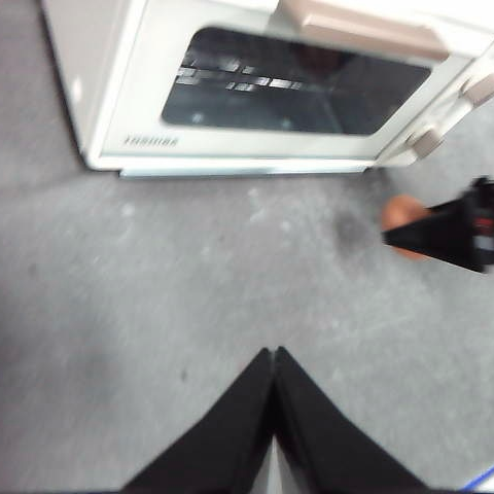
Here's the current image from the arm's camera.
Which way should you move, and how far in each direction, so you point directly at the handle @ (320, 21) (cm)? No need to be exact. Number only. Positive means right and down.

3, -10

What's the remaining forward stroke to the handle @ (320, 21) (cm)? No need to be exact. Number only.

19

